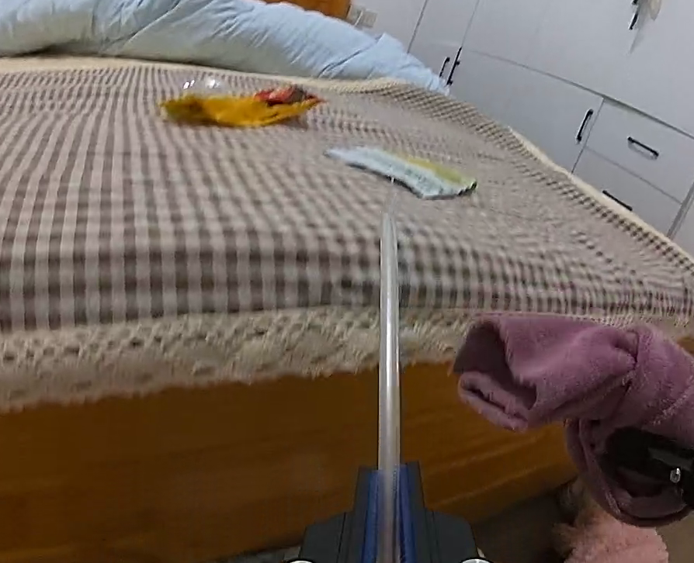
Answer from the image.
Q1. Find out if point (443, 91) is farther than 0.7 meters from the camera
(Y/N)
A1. Y.

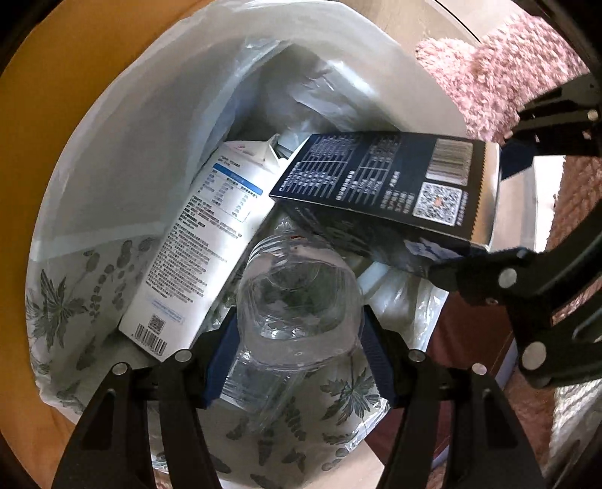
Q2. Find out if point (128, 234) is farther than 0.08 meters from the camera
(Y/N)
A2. Y.

